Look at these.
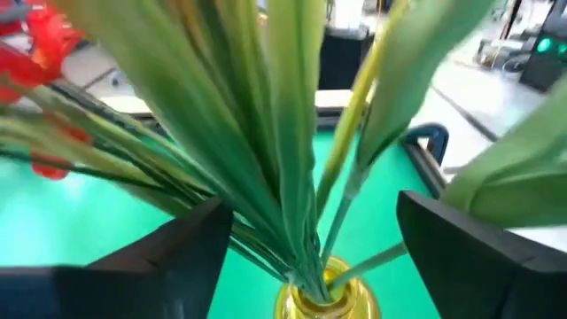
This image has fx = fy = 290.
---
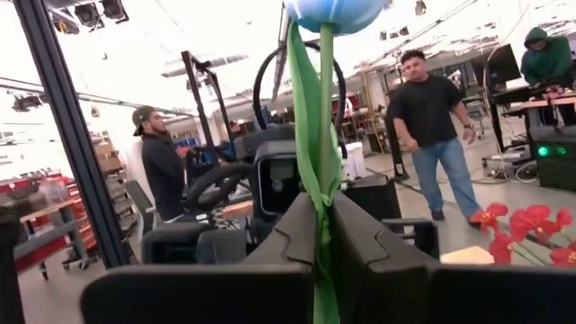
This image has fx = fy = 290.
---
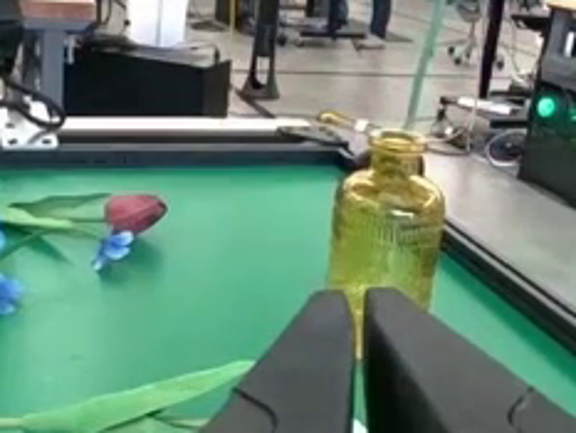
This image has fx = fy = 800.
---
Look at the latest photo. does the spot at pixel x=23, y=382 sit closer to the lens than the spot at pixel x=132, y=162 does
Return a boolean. True
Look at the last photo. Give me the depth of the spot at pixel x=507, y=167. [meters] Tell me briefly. It's 3.99 m away.
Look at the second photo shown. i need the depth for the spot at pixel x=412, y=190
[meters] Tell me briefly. About 3.83 m from the camera.
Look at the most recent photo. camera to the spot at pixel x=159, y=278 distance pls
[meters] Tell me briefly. The camera is 0.54 m from the spot at pixel x=159, y=278.
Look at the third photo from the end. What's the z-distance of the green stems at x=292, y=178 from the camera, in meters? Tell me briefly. The green stems at x=292, y=178 sit about 0.09 m away.
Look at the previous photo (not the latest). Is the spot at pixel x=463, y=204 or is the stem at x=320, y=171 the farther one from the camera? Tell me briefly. I'd go with the spot at pixel x=463, y=204.
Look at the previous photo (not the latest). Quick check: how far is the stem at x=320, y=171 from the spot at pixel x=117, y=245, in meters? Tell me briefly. roughly 0.56 m
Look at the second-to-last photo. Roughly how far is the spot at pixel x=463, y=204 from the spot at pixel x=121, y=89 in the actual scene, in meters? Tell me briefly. Just about 4.59 m.
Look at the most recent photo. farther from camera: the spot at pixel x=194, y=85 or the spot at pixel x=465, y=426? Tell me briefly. It would be the spot at pixel x=194, y=85.
